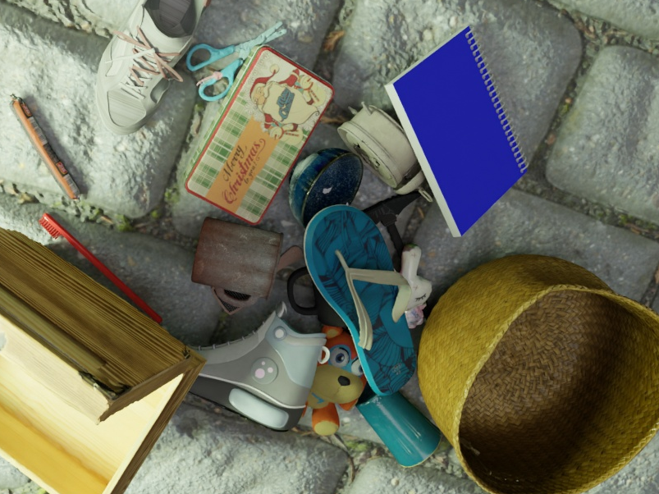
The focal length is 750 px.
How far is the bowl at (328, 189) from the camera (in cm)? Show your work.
Opposite edges: (288, 200), (362, 163)
True size across the line of sight ~ 10.6 cm
Apparent size = sqrt((362 - 288)**2 + (200 - 163)**2) = 83 px
Depth = focal length * true size / apparent size = 750 * 10.6 / 83 = 95.8 cm
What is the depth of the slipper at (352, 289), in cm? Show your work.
Opposite edges: (322, 210), (407, 382)
True size across the line of sight ~ 24.4 cm
Apparent size = sqrt((407 - 322)**2 + (382 - 210)**2) = 192 px
Depth = focal length * true size / apparent size = 750 * 24.4 / 192 = 95.3 cm
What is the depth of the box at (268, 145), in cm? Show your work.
Opposite edges: (297, 63), (215, 206)
True size across the line of sight ~ 20.7 cm
Apparent size = sqrt((297 - 215)**2 + (206 - 63)**2) = 165 px
Depth = focal length * true size / apparent size = 750 * 20.7 / 165 = 94.1 cm
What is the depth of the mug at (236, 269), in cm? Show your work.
Opposite edges: (245, 225), (226, 309)
True size across the line of sight ~ 11.3 cm
Apparent size = sqrt((245 - 226)**2 + (309 - 225)**2) = 86 px
Depth = focal length * true size / apparent size = 750 * 11.3 / 86 = 98.5 cm
